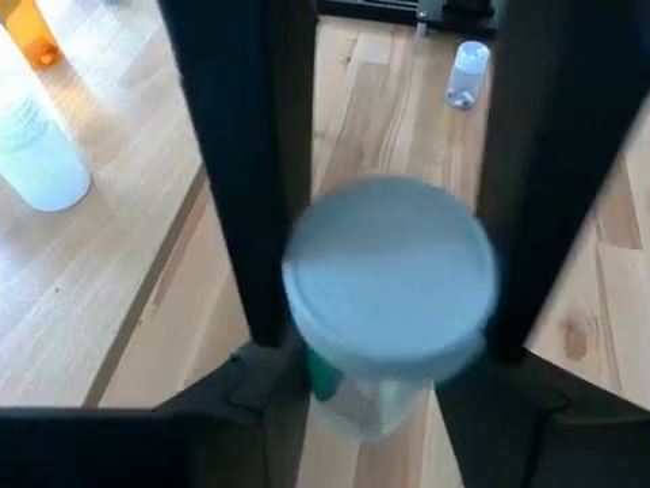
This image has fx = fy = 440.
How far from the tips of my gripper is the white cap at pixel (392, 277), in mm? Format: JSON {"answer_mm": 44}
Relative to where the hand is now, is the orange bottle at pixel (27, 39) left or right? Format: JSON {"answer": "left"}
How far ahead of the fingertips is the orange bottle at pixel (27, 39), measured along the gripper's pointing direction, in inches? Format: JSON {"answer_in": 8.3}
